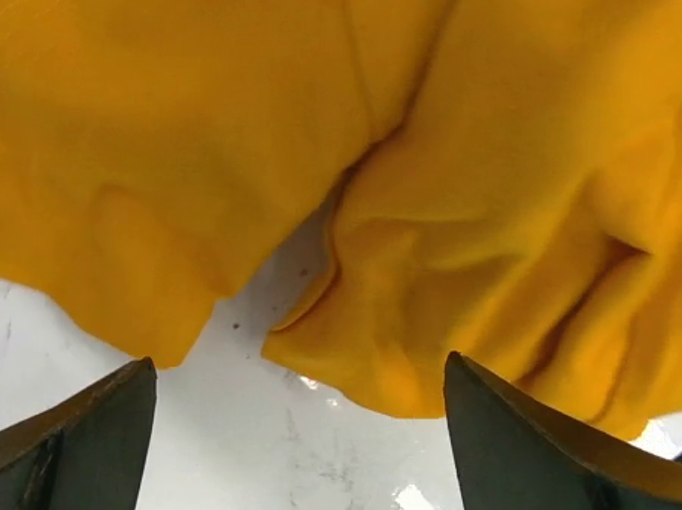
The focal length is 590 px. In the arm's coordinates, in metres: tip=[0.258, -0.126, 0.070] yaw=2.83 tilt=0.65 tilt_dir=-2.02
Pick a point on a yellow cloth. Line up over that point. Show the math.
Yellow cloth: at (552, 216)
Going straight down, the gripper lands at: (283, 316)
Gap right in the picture ≈ 0.053 m
Gap up in the picture ≈ 0.040 m
Picture right, in the arm's axes = (cos(yaw), sin(yaw)) = (cos(2.83), sin(2.83)) = (-0.952, 0.307)
Picture up, in the arm's axes = (-sin(yaw), cos(yaw)) = (-0.307, -0.952)
Move = gap right · picture right + gap up · picture up = 0.053 · (-0.952, 0.307) + 0.040 · (-0.307, -0.952) = (-0.063, -0.022) m
New position = tip + move = (0.258, -0.126) + (-0.063, -0.022) = (0.195, -0.148) m
Length of the move = √((-0.063)² + (-0.022)²) = 0.067 m
Already lined up (within 0.02 m)? 0.067 ≥ 0.02, so no
